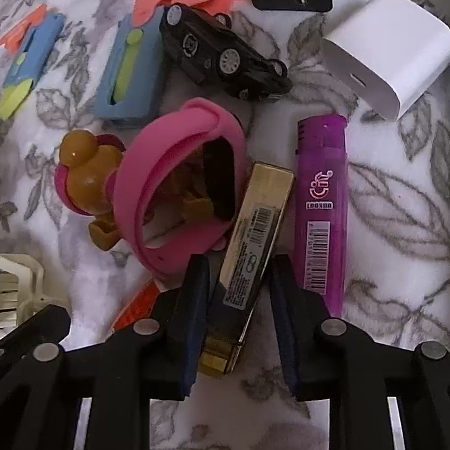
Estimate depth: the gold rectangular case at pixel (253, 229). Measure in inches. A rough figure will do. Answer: That's 5 in.
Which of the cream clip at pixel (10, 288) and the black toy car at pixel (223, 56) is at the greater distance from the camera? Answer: That's the cream clip.
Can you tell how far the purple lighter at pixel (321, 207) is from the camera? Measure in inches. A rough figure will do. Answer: I'd say 5 in.
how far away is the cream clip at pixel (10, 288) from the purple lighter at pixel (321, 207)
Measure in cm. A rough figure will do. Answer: roughly 17 cm
